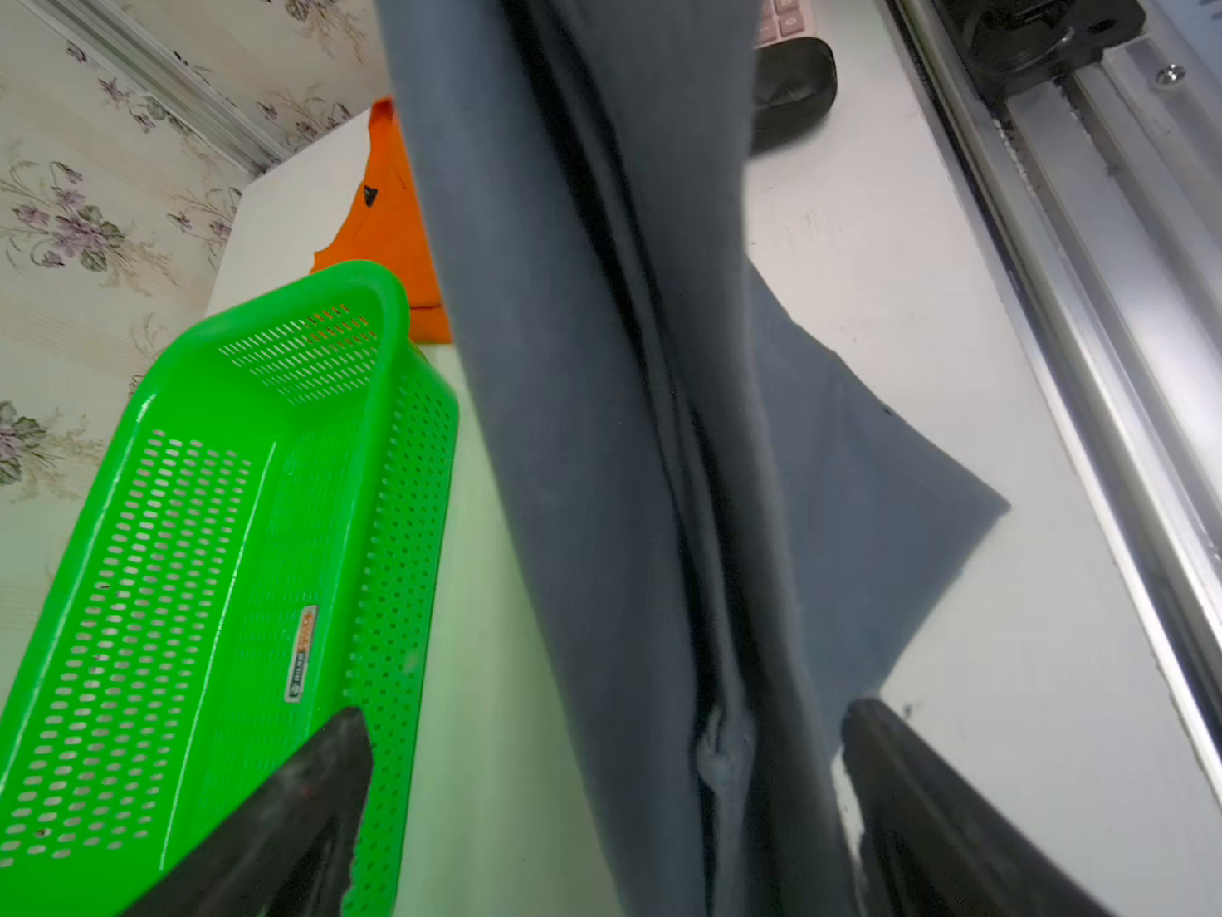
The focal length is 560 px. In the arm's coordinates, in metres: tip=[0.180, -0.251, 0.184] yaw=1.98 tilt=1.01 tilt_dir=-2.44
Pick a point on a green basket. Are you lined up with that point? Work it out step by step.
Green basket: pixel (243, 590)
Where the gripper would land if it went straight down: (787, 725)
Error right in the image ≈ -0.380 m
Error up in the image ≈ 0.084 m
Image right, in the arm's axes = (cos(yaw), sin(yaw)) = (cos(1.98), sin(1.98)) = (-0.398, 0.917)
Image up, in the arm's axes = (-sin(yaw), cos(yaw)) = (-0.917, -0.398)
Move = error right × image right + error up × image up = -0.380 × (-0.398, 0.917) + 0.084 × (-0.917, -0.398) = (0.074, -0.382) m
Goal = tip + move = (0.180, -0.251) + (0.074, -0.382) = (0.254, -0.633) m
Length of the move = √(0.074² + (-0.382)²) = 0.389 m
Lined up (within 0.02 m)? 0.389 ≥ 0.02, so no
